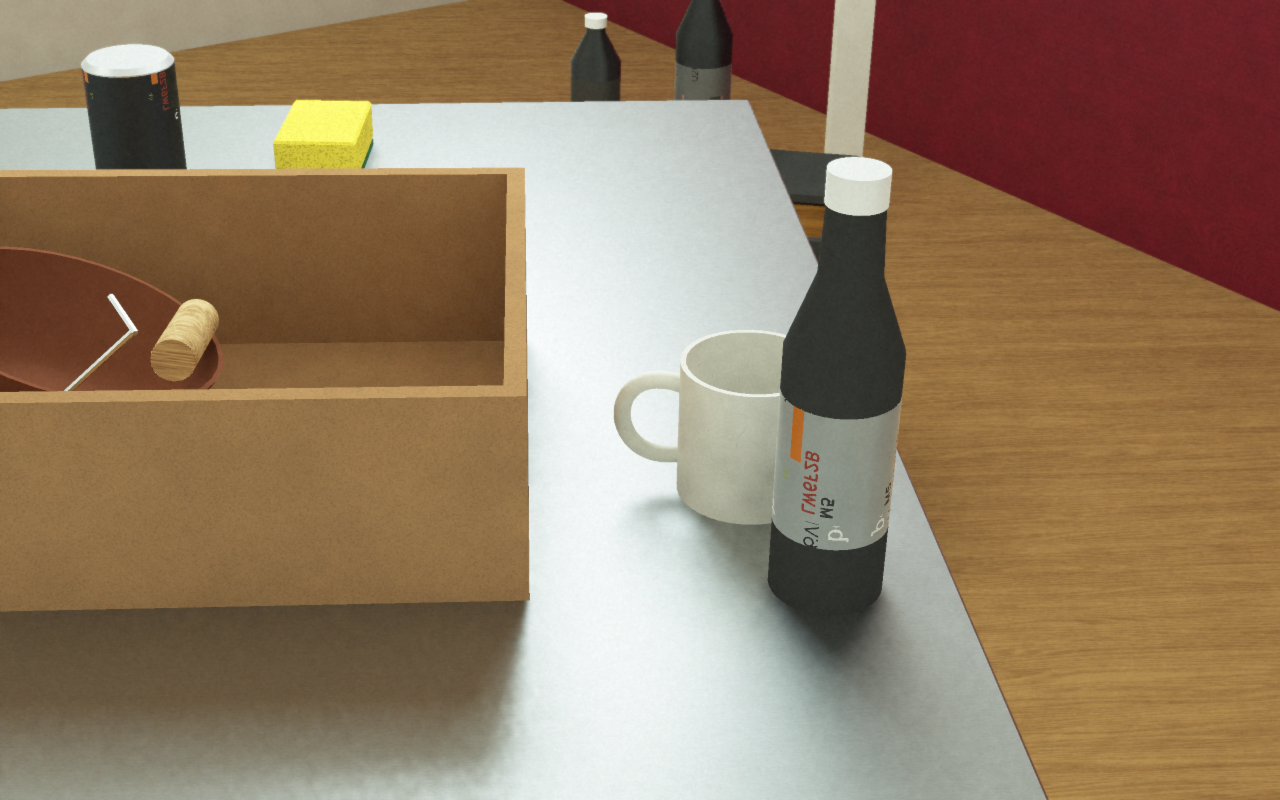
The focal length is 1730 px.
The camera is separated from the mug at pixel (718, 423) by 93cm.
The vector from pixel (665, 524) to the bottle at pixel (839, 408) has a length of 17cm.
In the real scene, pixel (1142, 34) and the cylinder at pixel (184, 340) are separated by 291cm, point to point.
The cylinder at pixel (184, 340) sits 93cm from the camera.
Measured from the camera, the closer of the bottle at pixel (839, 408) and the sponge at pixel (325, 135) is the bottle.
